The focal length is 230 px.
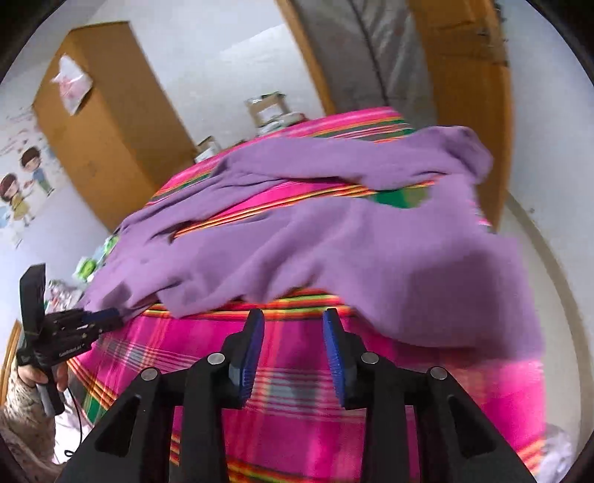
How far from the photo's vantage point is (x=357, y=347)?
83mm

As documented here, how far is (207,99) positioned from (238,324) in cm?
159.7

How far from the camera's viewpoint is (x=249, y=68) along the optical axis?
41.08 inches

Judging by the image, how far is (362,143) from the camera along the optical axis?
0.272m

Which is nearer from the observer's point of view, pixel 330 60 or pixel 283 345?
pixel 283 345

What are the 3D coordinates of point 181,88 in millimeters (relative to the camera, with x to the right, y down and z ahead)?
(-795, -1141, 1116)

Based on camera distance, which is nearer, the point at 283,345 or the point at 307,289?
the point at 283,345

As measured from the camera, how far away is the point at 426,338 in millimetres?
115

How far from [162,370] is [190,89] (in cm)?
167.1

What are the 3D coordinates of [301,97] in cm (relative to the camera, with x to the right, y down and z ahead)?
(3.1, -96.4, 117.7)

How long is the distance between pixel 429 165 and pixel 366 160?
3.06 inches

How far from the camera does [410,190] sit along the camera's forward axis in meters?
0.219

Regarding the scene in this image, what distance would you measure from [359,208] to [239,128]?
1478 mm

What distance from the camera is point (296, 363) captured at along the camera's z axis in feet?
0.473

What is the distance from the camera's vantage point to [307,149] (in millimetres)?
299

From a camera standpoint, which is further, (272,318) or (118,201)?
(118,201)

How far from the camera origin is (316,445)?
100 mm

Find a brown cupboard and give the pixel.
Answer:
[111,123]
